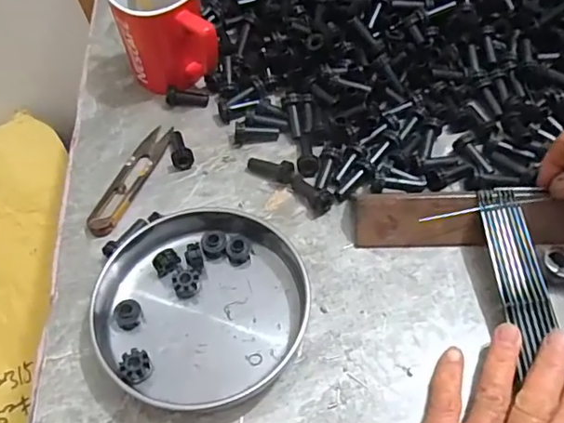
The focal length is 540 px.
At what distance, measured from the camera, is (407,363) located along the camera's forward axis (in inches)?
13.73

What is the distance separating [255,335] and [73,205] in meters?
0.194

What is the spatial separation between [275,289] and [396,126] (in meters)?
0.176

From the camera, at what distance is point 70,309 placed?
1.242 ft

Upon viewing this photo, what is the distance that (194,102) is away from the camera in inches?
19.57

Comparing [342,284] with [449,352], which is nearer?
[449,352]

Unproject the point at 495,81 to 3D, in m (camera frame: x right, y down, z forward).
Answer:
(0.191, -0.116, 0.485)

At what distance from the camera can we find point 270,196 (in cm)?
43.2

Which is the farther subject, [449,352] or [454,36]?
[454,36]

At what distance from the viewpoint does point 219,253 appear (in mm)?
396

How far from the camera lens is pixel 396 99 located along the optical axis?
1.589ft

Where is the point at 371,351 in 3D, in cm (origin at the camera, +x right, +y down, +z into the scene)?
(5.8, 9.1, 35.4)

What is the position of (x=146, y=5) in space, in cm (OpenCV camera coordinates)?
(-12.5, -19.1, 49.0)

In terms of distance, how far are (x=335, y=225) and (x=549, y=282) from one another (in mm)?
151

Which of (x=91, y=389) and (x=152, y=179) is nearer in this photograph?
(x=91, y=389)

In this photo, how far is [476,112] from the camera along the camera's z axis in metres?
0.475

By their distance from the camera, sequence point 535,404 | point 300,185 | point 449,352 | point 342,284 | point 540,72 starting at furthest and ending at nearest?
point 540,72, point 300,185, point 342,284, point 449,352, point 535,404

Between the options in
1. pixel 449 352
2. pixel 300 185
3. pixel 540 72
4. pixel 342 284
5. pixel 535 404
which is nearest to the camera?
pixel 535 404

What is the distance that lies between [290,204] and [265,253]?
0.161 ft

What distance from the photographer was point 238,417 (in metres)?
0.332

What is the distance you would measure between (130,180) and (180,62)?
0.129 meters

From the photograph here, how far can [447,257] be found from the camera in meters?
0.394

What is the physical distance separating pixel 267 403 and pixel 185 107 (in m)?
0.284
